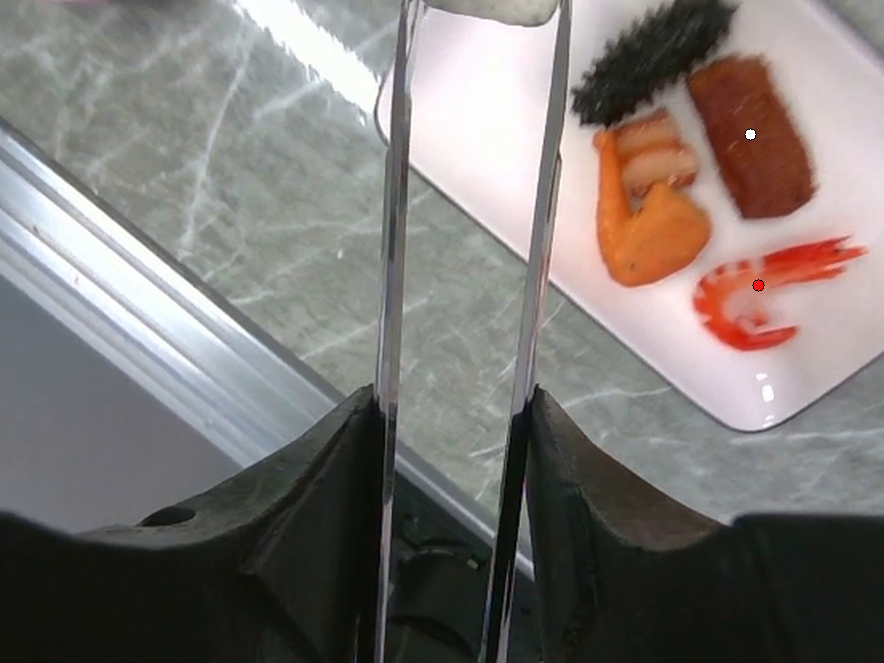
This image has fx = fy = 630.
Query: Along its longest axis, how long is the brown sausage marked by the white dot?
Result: 7.2 cm.
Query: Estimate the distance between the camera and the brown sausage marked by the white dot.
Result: 26.1 cm.
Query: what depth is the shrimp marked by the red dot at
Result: 28.9 cm.
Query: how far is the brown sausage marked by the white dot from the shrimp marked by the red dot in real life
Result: 6.9 cm.
